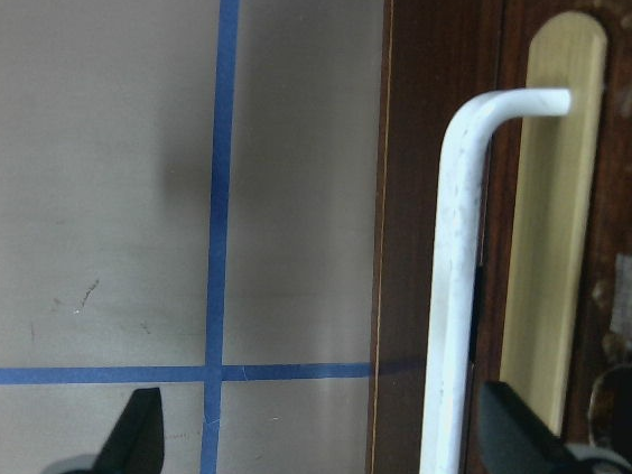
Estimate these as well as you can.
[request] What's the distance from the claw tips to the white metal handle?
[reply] 9.1 cm.
